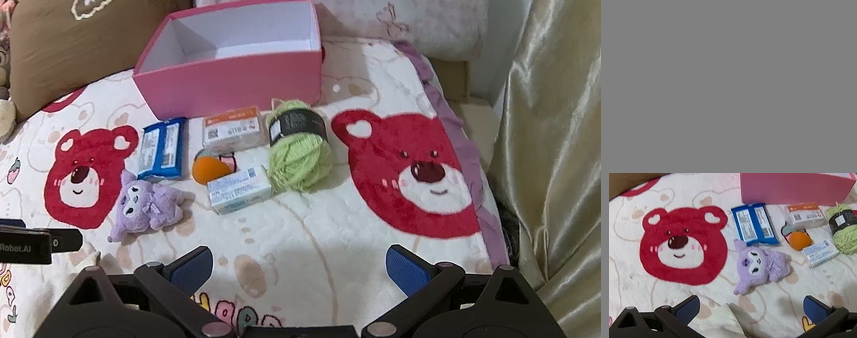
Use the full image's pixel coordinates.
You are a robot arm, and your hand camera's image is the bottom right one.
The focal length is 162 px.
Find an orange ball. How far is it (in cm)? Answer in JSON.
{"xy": [799, 239], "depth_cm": 32.5}
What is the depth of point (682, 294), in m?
0.30
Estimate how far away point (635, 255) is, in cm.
33.3
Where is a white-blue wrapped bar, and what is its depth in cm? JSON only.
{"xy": [819, 253], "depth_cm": 31.7}
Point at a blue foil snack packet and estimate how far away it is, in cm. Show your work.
Position in the image: (755, 224)
Opposite edges: (737, 231), (770, 221)
Apparent span = √((770 − 737)² + (231 − 221)²) = 34 px
True span ≈ 7.9 cm
Depth = focal length × true span ÷ apparent span = 162 × 7.9 ÷ 34 = 37.6 cm
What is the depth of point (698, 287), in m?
0.31
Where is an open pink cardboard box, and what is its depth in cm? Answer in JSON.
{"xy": [794, 184], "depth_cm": 32.5}
